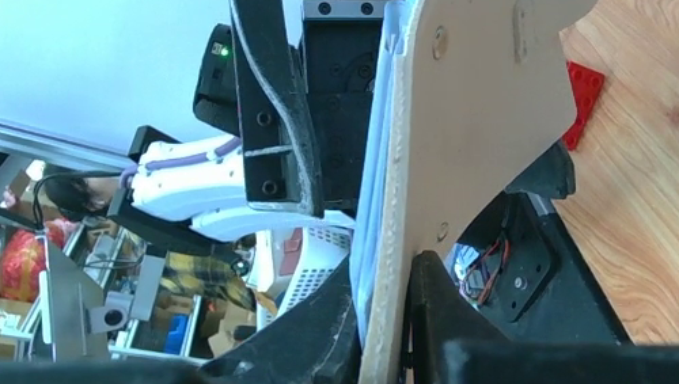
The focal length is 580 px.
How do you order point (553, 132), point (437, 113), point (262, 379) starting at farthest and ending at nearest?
point (553, 132), point (437, 113), point (262, 379)

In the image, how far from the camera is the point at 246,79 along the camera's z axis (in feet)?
0.850

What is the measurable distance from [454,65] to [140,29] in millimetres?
659

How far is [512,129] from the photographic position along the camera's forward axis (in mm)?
178

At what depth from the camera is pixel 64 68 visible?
750 mm

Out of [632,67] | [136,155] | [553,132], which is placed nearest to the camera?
[553,132]

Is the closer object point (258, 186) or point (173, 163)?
point (258, 186)

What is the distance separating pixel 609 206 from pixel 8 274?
418.8 centimetres

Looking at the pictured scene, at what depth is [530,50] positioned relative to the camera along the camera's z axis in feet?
0.565

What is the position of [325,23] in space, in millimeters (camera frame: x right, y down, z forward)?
(-6, -81, 282)

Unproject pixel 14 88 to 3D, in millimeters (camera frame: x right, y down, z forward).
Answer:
(-391, -126, 765)

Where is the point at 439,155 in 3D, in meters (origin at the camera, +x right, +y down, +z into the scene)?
(0.024, -0.009, 0.138)

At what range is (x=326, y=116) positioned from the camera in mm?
276

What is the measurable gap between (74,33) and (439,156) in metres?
0.696

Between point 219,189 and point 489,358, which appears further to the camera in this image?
point 219,189

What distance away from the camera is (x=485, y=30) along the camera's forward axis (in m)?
0.148

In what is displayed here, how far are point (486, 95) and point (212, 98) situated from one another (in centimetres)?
21.1

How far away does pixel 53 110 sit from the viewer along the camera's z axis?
0.784 m

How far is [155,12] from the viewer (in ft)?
2.336

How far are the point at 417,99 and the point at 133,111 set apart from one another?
0.722 meters

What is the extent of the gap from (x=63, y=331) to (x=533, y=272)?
0.566 meters

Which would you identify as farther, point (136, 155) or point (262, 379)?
point (136, 155)

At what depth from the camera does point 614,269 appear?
359 mm
